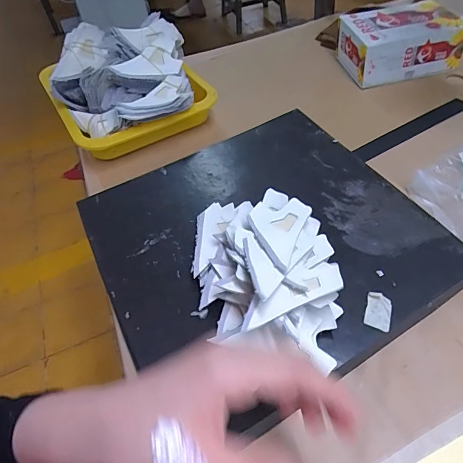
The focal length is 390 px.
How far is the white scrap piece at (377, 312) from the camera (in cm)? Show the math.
Edge pixels: (378, 292), (378, 330)
Actual size ≈ 3.2 cm
Apparent size = 330 - 292 = 38 px
Depth = focal length * actual size / apparent size = 390 * 3.2 / 38 = 32.8 cm
